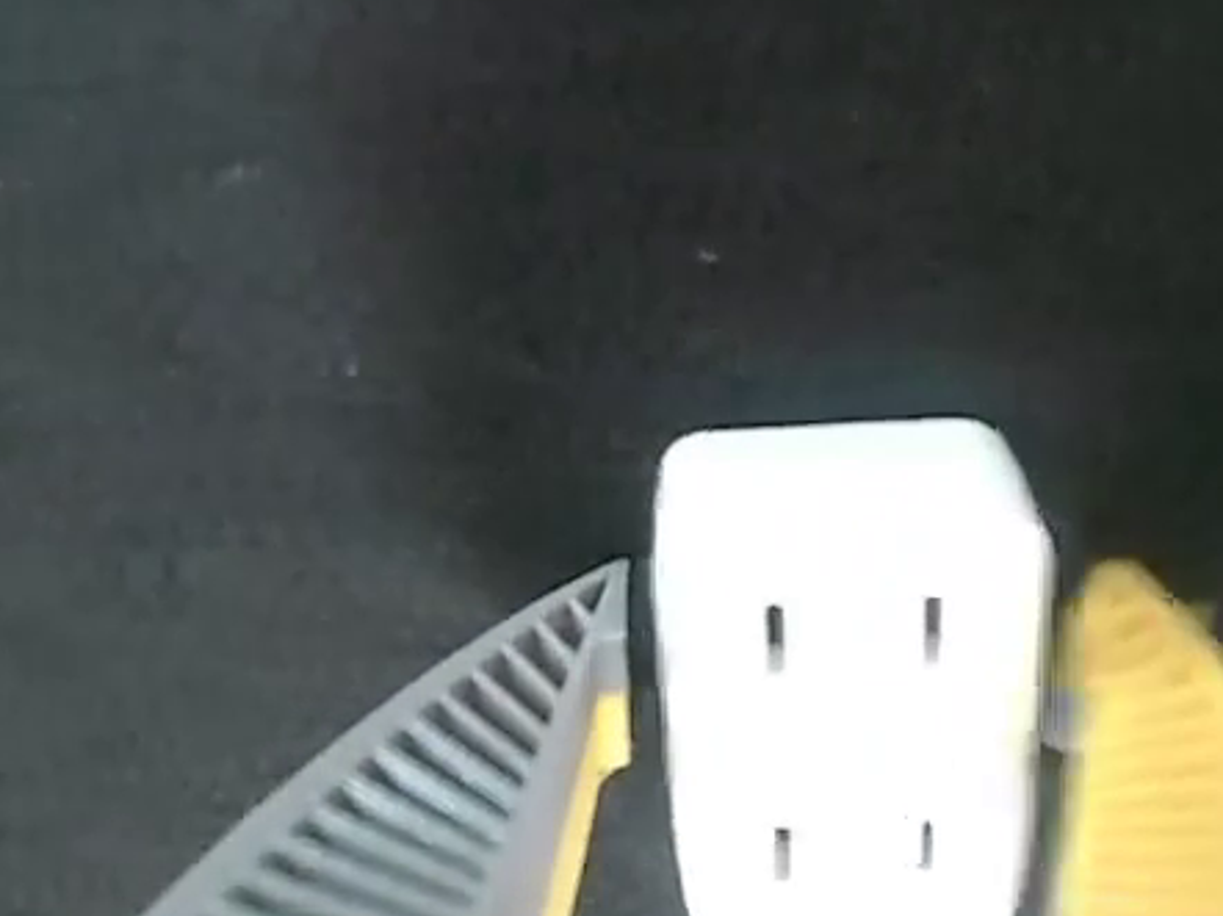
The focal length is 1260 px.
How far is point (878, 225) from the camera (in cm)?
9.8
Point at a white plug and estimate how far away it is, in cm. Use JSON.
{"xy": [850, 574], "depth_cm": 9.1}
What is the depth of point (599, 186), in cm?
9.7
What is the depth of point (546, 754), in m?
0.096
